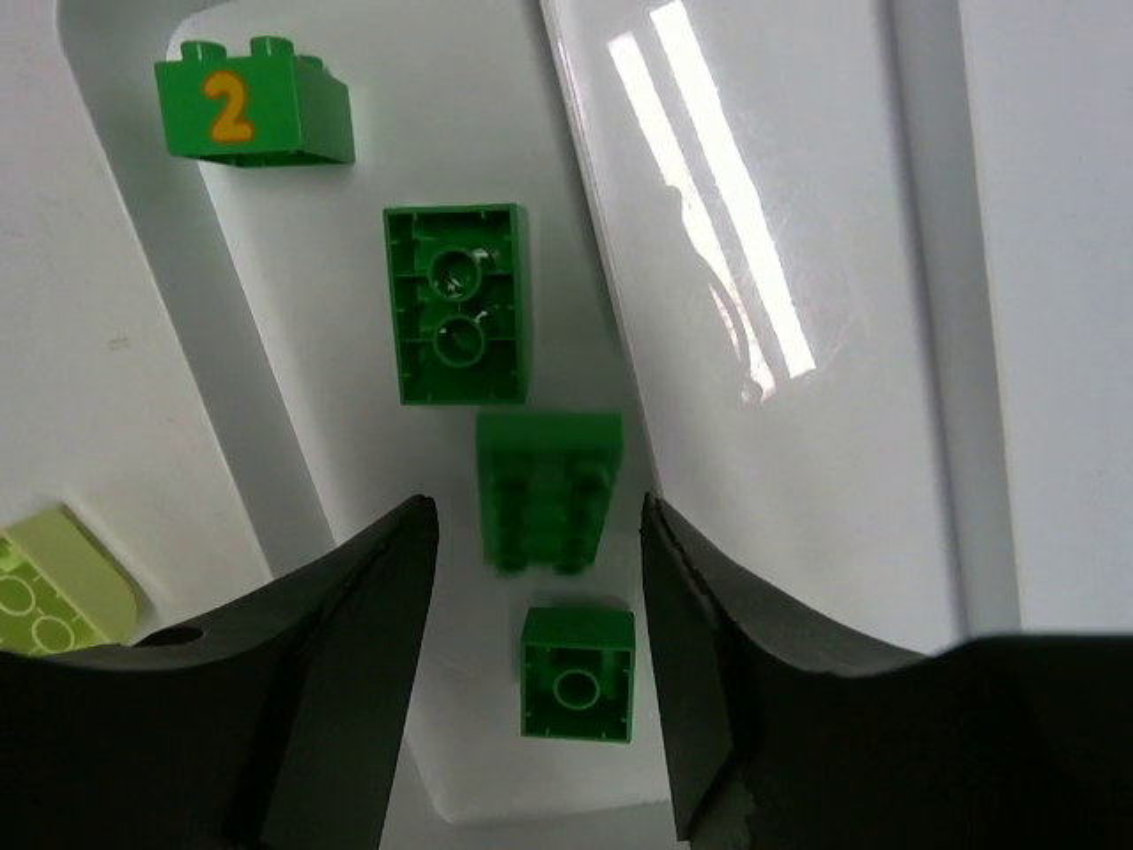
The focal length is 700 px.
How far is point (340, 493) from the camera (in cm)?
20.6
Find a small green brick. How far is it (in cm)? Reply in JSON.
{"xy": [64, 597], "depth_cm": 20.0}
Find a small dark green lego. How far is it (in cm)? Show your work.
Position in the image: (269, 107)
Edge pixels: (161, 107), (347, 96)
Apparent size = √((347 − 161)² + (107 − 96)²) = 186 px
Physical size ≈ 4.2 cm
Depth = focal length × physical size ÷ apparent size = 700 × 4.2 ÷ 186 = 15.8 cm
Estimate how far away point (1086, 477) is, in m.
0.188
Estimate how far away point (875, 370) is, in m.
0.185
